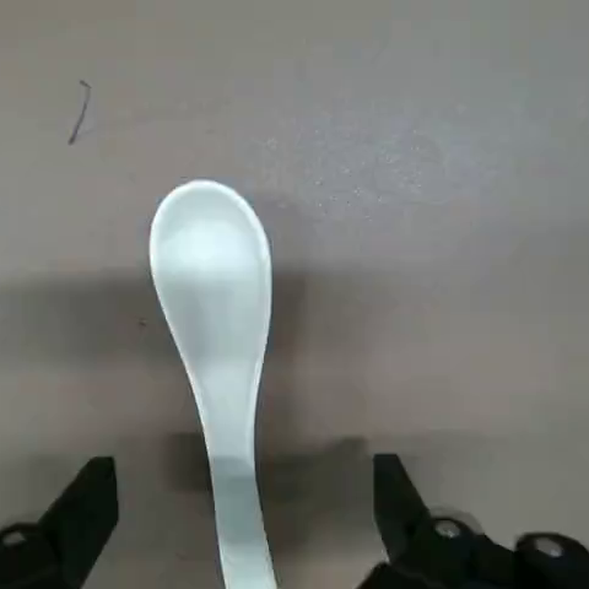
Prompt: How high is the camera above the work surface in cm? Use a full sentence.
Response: The camera is 15.5 cm above the work surface.

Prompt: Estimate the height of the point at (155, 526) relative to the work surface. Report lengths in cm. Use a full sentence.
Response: Measured up from the work surface, the point at (155, 526) is at 0.0 cm.

